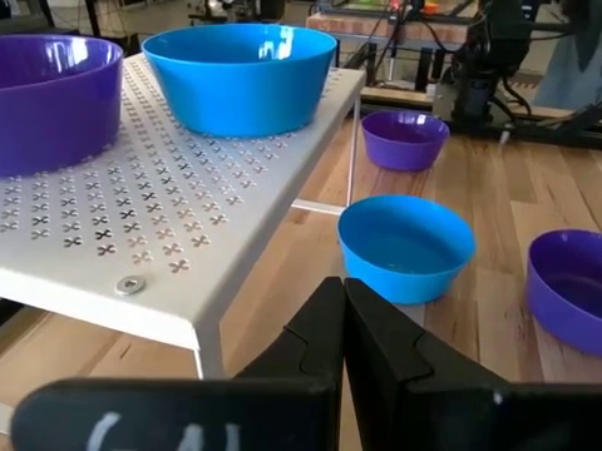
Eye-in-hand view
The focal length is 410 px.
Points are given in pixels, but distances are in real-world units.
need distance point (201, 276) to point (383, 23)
Approx. 1.620 m.
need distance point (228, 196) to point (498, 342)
Approx. 0.250 m.
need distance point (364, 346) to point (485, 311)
Approx. 0.308 m.
